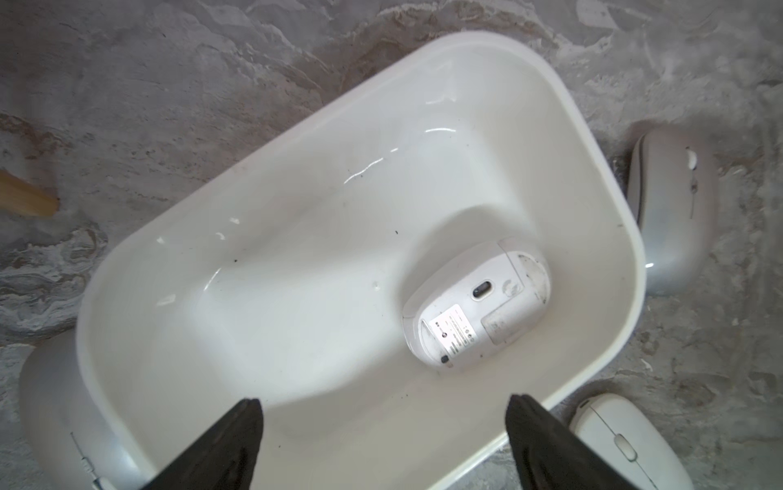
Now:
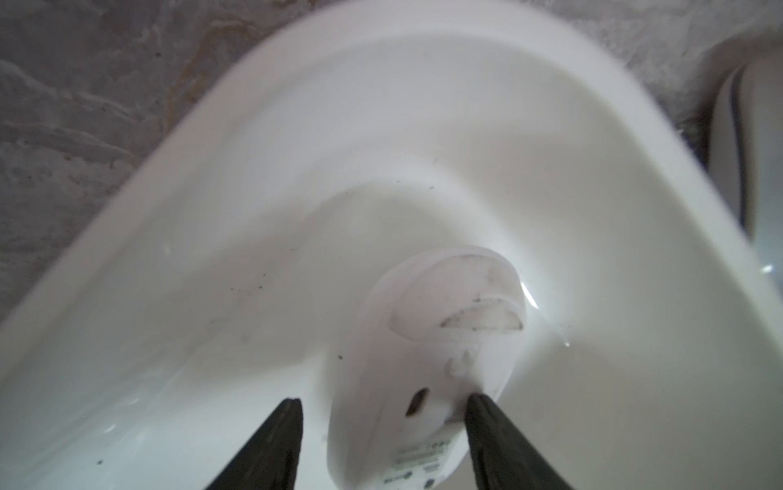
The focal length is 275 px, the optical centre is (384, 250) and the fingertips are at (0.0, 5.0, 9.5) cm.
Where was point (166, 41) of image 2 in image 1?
[357, 40]
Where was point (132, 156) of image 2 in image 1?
[321, 89]
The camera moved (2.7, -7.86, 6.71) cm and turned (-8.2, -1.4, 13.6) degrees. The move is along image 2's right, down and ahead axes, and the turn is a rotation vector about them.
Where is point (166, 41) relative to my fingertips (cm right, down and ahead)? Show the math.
In image 1: (357, 40)
Lens distortion: small
Corrected for the turn = (357, 40) rotated by (8.2, 1.4, -13.6) degrees = (301, -15)
Parallax in x = 301 - 166 = 135 px
Pixels from centre = 301 - 384 = -83 px
Depth = (focal length × move right - pixels from centre × move ahead) / parallax = (275 × 2.7 - (-83) × 6.71) / 135 = (742.5 - (-556.93)) / 135 = 1299.43 / 135 = 9.6 cm
Right of the camera ≈ -7.6 cm
Down from the camera ≈ -6.9 cm
Offset = (right, down, depth) - fingertips = (-7.6, -6.9, 9.6) - (0.0, 5.0, 9.5) = (-7.6, -11.9, 0.1) cm
Would closing now pinch that exact spot? no
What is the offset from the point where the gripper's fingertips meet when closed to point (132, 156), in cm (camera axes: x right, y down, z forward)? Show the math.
In image 1: (321, 89)
Lens distortion: small
Corrected for the turn = (321, 89) rotated by (8.2, 1.4, -13.6) degrees = (278, 54)
Parallax in x = 278 - 132 = 146 px
Pixels from centre = 278 - 384 = -106 px
Depth = (focal length × move right - pixels from centre × move ahead) / parallax = (275 × 2.7 - (-106) × 6.71) / 146 = (742.5 - (-711.26)) / 146 = 1453.76 / 146 = 10.0 cm
Right of the camera ≈ -9.2 cm
Down from the camera ≈ -3.2 cm
Offset = (right, down, depth) - fingertips = (-9.2, -3.2, 10.0) - (0.0, 5.0, 9.5) = (-9.2, -8.2, 0.5) cm
Would closing now pinch that exact spot? no
